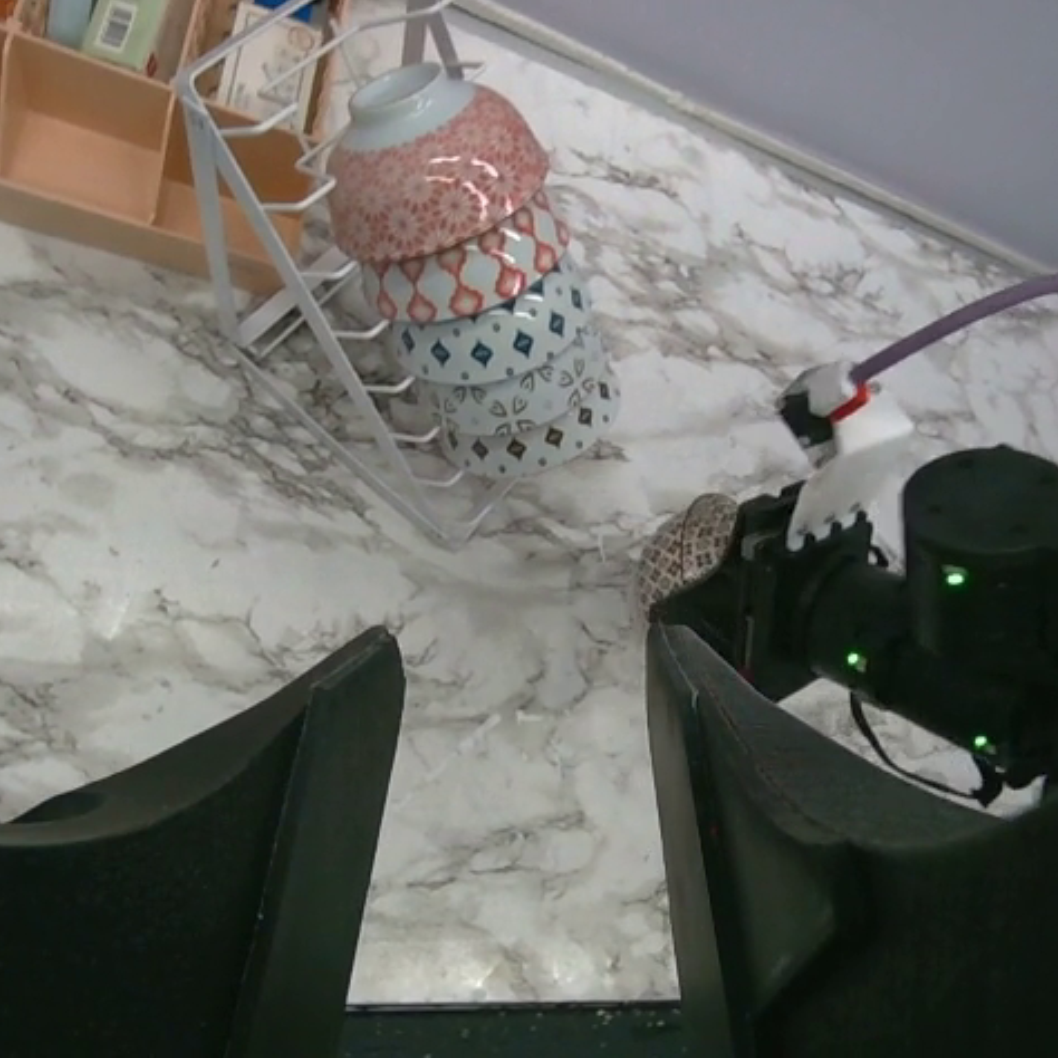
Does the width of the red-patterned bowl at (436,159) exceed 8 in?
no
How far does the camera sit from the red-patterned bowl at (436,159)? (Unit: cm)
39.3 cm from the camera.
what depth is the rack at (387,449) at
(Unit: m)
I'd say 0.518 m.
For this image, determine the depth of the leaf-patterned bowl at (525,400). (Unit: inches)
About 18.8 in from the camera.
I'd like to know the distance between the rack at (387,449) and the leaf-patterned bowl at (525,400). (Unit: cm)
Somewhere around 9.7 cm.
